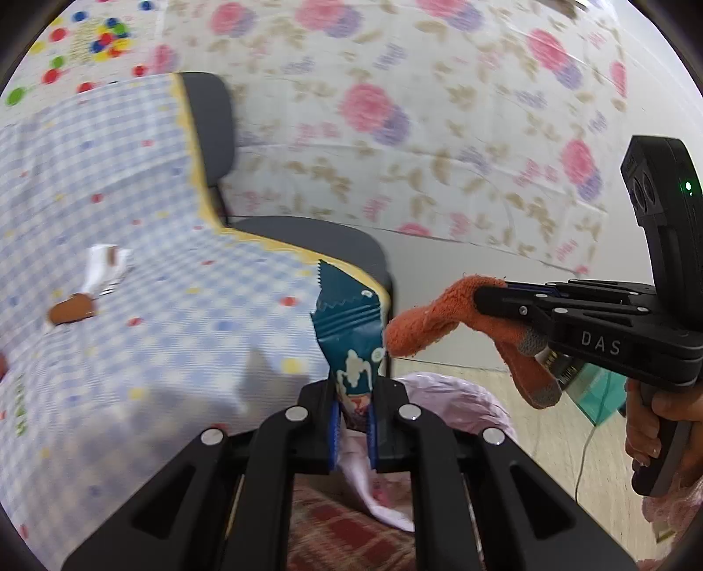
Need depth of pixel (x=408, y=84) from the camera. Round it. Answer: 0.42 meters
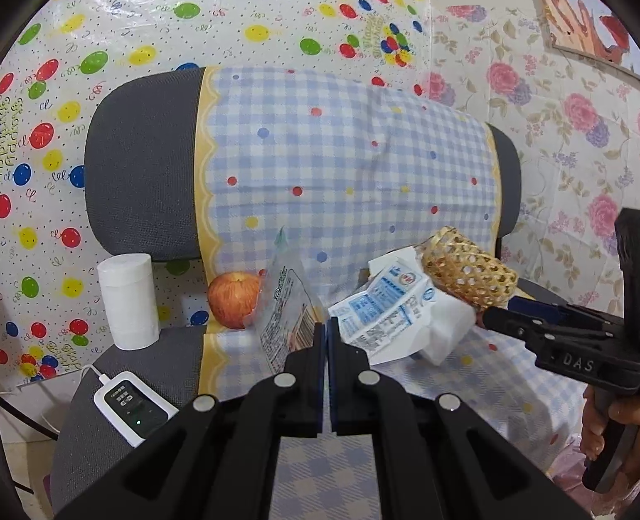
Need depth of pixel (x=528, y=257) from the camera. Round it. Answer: 0.55 meters
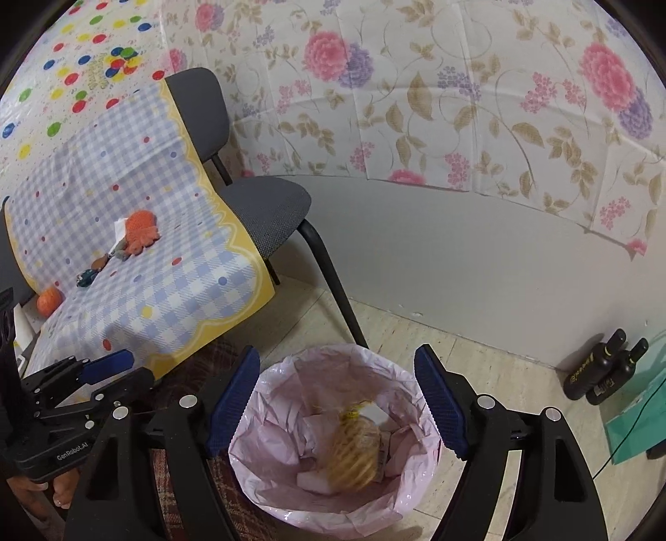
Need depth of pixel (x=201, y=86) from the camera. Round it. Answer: 0.41 meters
